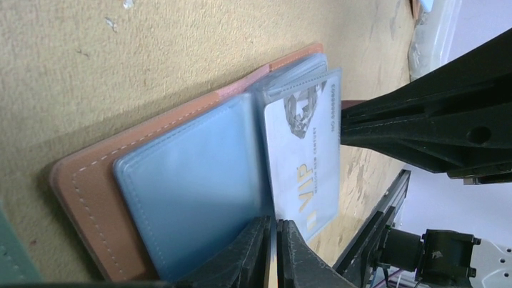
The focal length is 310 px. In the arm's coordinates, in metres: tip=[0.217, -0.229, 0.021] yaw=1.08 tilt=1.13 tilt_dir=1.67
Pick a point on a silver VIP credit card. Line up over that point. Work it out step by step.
Silver VIP credit card: at (305, 157)
Spot straight below the gripper: (247, 217)
Error right in the picture ≈ 0.018 m
Error up in the picture ≈ 0.030 m
Picture right, in the arm's axes = (cos(yaw), sin(yaw)) = (cos(1.08), sin(1.08)) = (0.471, 0.882)
Picture up, in the arm's axes = (-sin(yaw), cos(yaw)) = (-0.882, 0.471)
Move = error right × picture right + error up × picture up = 0.018 × (0.471, 0.882) + 0.030 × (-0.882, 0.471) = (-0.018, 0.030) m
Target = tip + move = (0.217, -0.229) + (-0.018, 0.030) = (0.199, -0.199) m
Length of the move = √((-0.018)² + 0.030²) = 0.035 m
Already lined up (within 0.02 m)? 0.035 ≥ 0.02, so no
